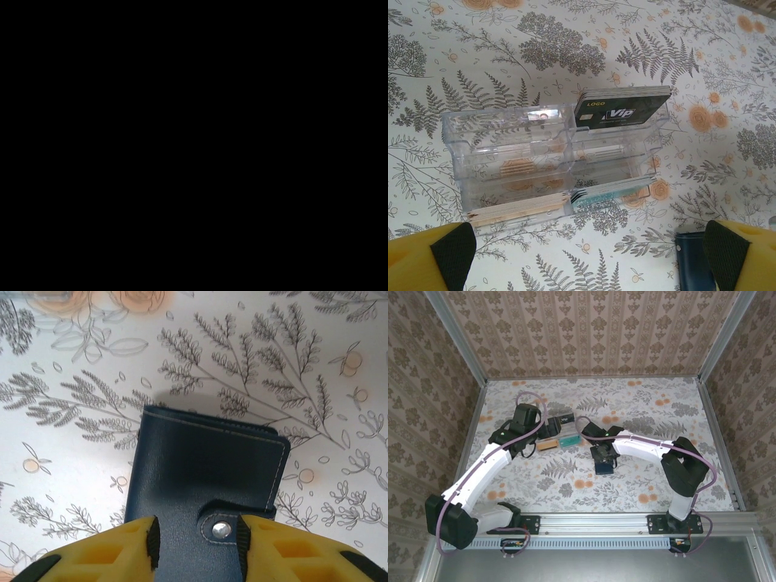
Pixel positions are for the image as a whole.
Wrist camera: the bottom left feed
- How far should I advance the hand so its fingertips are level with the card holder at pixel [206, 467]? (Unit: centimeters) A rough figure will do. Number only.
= 3
